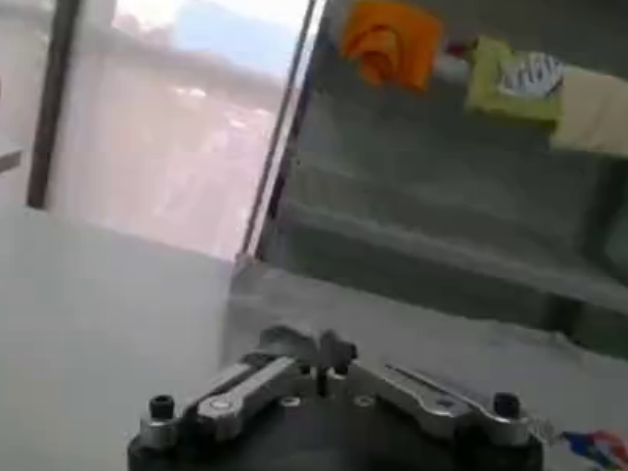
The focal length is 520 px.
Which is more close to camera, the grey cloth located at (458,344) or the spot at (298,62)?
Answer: the grey cloth located at (458,344)
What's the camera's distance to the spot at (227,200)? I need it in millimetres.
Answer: 1660 mm
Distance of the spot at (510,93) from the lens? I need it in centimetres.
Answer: 102.9 cm
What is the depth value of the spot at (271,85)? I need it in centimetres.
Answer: 155.2 cm
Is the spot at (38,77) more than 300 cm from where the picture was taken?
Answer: no
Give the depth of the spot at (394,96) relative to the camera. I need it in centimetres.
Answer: 138.7 cm
